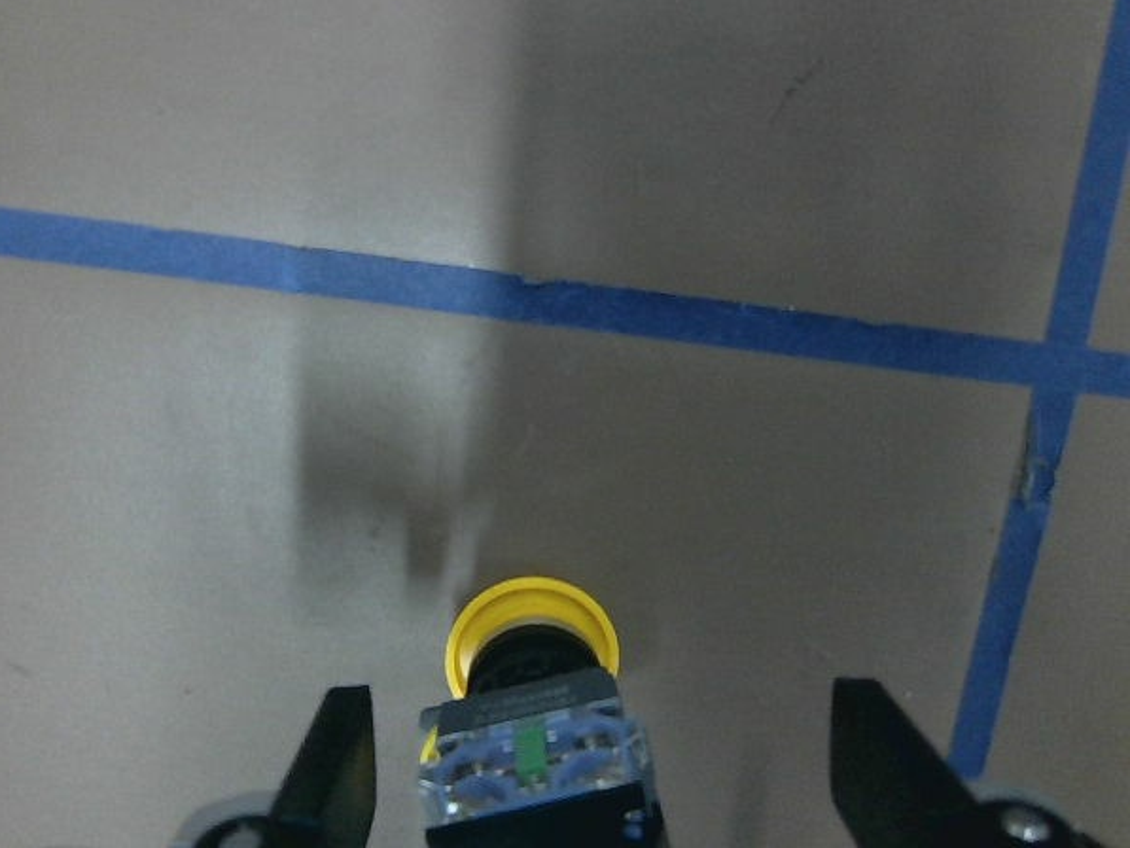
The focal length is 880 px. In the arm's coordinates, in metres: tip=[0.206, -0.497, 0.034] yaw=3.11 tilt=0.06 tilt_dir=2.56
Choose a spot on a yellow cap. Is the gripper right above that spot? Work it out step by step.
Yellow cap: at (521, 600)
Where the gripper would land: (597, 712)
Error right in the image ≈ -0.012 m
Error up in the image ≈ 0.009 m
Image right, in the arm's axes = (cos(yaw), sin(yaw)) = (cos(3.11), sin(3.11)) = (-1.000, 0.032)
Image up, in the arm's axes = (-sin(yaw), cos(yaw)) = (-0.032, -1.000)
Move = error right × image right + error up × image up = -0.012 × (-1.000, 0.032) + 0.009 × (-0.032, -1.000) = (0.012, -0.009) m
Goal = tip + move = (0.206, -0.497) + (0.012, -0.009) = (0.218, -0.506) m
Distance to move = √(0.012² + (-0.009)²) = 0.015 m
Lined up (within 0.02 m)? 0.015 < 0.02, so yes
